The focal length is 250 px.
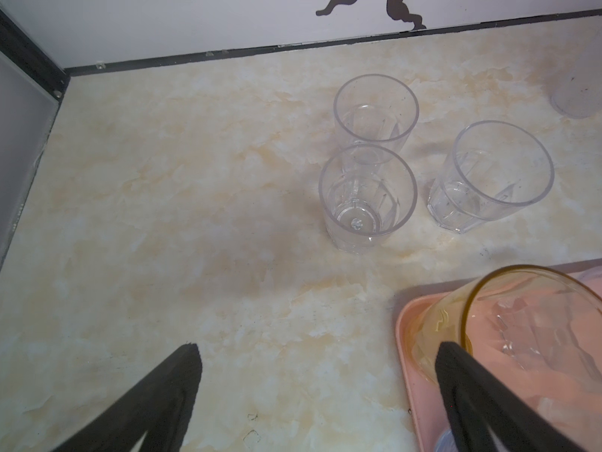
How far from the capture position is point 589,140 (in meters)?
0.306

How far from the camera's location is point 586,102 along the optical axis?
0.963ft

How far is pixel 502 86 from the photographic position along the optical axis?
1.144ft

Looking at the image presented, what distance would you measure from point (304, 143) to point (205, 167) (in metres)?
0.135

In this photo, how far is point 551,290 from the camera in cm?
13.3

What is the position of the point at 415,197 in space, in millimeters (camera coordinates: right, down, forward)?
(96, -22, 206)

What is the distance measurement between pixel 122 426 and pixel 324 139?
0.326 m

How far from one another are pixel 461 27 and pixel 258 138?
0.413 metres

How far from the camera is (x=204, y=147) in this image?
13.88 inches

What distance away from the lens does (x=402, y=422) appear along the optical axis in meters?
0.227

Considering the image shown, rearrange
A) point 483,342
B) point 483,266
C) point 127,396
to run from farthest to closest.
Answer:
point 483,266, point 483,342, point 127,396

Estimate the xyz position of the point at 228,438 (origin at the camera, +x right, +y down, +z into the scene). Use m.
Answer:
(-0.063, 0.176, 0.236)

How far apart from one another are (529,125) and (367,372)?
368 mm

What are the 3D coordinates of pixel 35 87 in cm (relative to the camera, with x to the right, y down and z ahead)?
(-43.8, -21.3, 43.5)

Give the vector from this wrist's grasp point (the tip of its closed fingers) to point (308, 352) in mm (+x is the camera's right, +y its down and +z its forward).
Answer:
(3, 69, 157)

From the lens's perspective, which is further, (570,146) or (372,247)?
(570,146)

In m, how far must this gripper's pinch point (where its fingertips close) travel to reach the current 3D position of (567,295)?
0.142

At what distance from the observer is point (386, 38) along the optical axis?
419 mm

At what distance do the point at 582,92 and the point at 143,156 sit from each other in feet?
1.885

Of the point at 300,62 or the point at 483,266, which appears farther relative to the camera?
the point at 300,62

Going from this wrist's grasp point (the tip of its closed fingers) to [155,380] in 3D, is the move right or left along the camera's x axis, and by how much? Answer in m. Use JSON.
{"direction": "left", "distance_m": 0.047}

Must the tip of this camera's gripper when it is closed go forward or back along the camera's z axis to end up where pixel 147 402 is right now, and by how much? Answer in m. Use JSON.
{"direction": "back", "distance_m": 0.023}

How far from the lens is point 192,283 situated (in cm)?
28.7

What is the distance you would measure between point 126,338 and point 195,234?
4.58 inches

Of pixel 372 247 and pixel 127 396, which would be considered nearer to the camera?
pixel 127 396

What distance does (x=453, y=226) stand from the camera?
0.887 ft

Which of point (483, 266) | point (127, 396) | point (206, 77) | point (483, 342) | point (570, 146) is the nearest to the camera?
point (127, 396)
